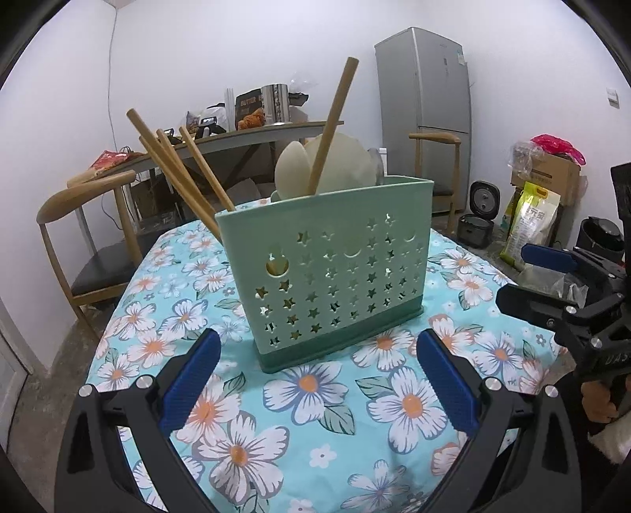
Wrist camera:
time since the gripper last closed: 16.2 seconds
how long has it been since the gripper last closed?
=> it's been 16.2 seconds since the gripper last closed.
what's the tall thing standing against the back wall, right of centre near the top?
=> it's a grey fridge.
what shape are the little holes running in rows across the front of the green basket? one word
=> stars
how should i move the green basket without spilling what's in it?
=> keep it upright and lift it slowly, since long sticks are poking out of the top.
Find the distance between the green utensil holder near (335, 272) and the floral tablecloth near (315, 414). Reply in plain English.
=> Around 109 mm.
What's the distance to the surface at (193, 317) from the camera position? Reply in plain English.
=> Close to 259 mm.
